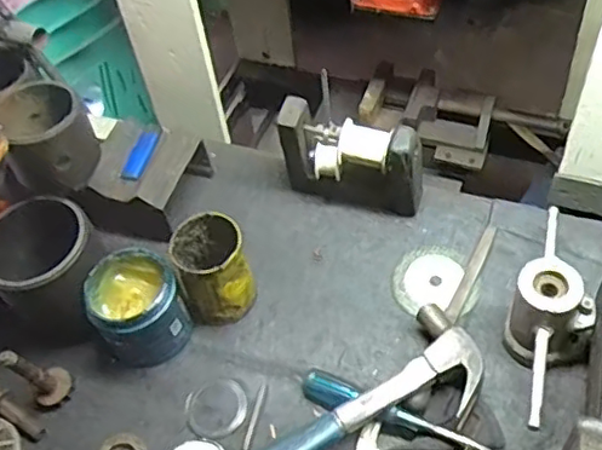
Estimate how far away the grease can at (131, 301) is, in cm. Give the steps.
Opposite edges: (116, 251), (157, 365)
Physical size ≈ 12.9 cm
Size in the image = √((157 - 116)² + (365 - 251)²) = 121 px
Focal length ≈ 690 px
Distance from the camera = focal length · physical size / size in the image = 690 · 12.9 / 121 = 73.6 cm
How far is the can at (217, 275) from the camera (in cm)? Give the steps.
Opposite edges: (197, 214), (227, 324)
Physical size ≈ 12.6 cm
Size in the image = √((227 - 197)² + (324 - 214)²) = 114 px
Distance from the camera = focal length · physical size / size in the image = 690 · 12.6 / 114 = 76.3 cm
